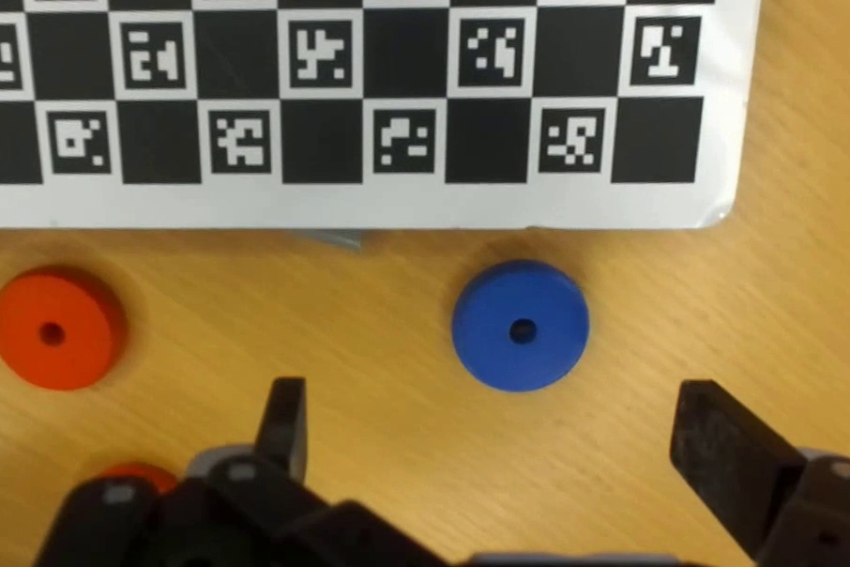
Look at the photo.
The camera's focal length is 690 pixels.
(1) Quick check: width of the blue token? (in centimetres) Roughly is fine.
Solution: 4
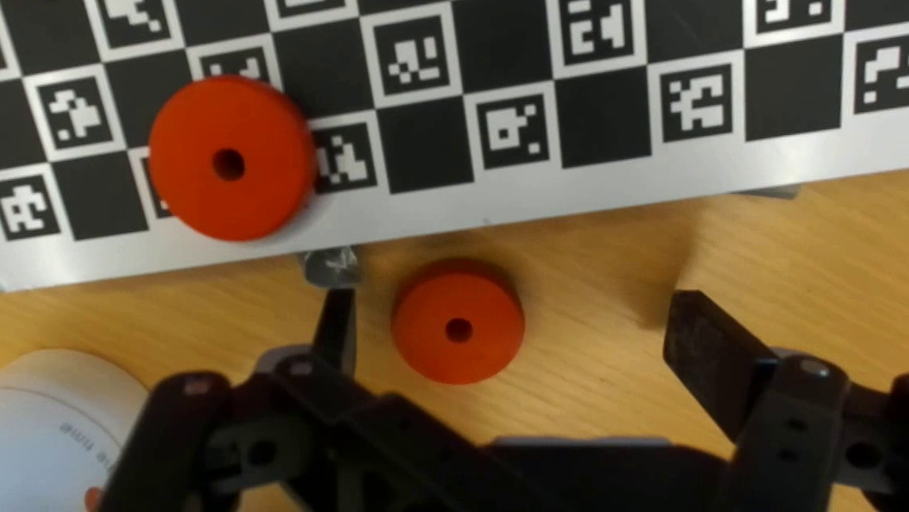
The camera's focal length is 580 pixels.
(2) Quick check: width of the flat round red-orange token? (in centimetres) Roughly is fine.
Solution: 4
